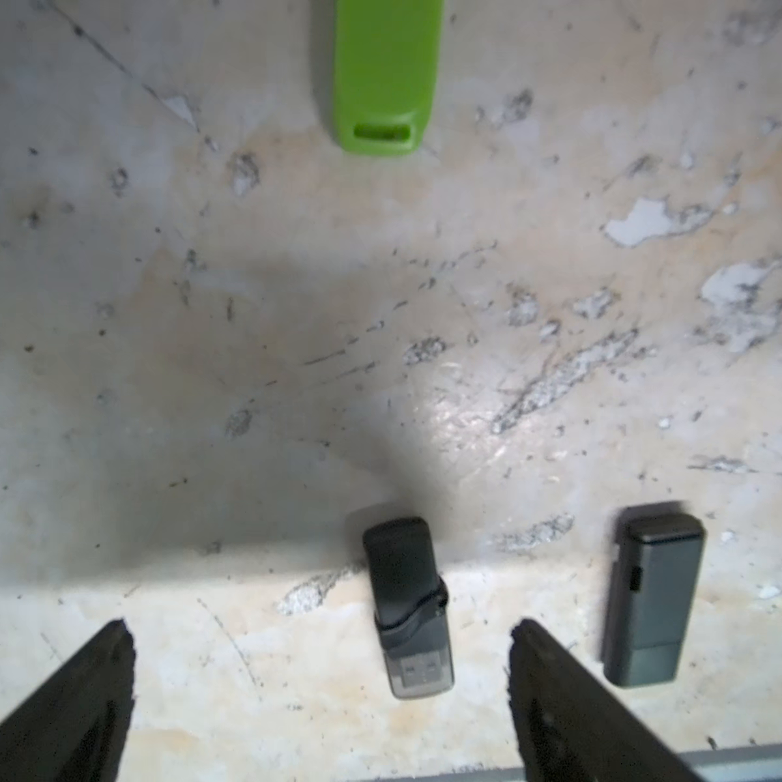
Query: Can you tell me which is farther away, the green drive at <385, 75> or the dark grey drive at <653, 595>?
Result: The dark grey drive.
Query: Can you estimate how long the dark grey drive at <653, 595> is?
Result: 54 mm.
